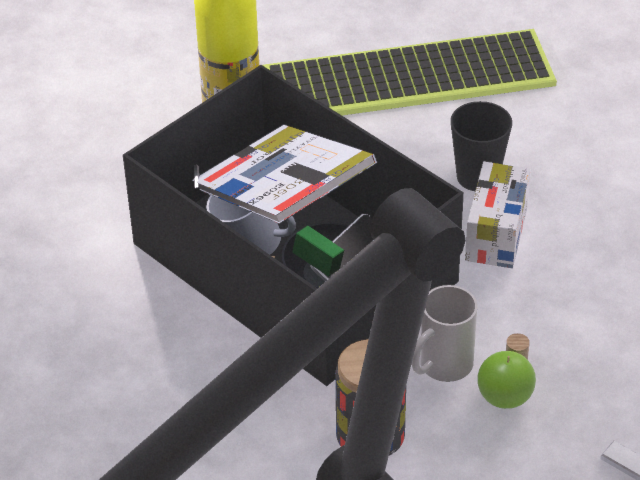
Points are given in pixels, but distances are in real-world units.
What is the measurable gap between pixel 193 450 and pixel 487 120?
100.5 centimetres

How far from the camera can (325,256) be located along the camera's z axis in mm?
2367

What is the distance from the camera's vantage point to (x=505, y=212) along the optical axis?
2501mm

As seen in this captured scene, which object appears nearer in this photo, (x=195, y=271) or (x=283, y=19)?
(x=195, y=271)

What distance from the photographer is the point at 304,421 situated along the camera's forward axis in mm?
2346

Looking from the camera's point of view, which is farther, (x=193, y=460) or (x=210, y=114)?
(x=210, y=114)

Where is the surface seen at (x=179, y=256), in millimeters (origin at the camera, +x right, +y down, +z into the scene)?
(-191, 22, 2494)

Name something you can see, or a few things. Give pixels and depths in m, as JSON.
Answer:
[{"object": "keyboard", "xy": [422, 72], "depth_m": 2.809}, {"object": "book", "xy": [284, 173], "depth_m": 2.403}]

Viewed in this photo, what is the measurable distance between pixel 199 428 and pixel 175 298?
0.742 m

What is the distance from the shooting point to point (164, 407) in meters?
2.366

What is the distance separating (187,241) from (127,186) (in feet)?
0.396

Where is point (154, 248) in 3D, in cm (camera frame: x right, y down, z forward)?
(-22.9, 1.2, 253.7)

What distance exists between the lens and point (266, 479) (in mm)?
2282

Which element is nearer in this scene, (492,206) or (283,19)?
(492,206)

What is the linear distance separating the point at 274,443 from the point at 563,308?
1.474 ft

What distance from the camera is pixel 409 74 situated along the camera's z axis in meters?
2.806

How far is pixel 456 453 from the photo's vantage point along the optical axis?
230.6 centimetres

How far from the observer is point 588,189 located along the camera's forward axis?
2641 millimetres
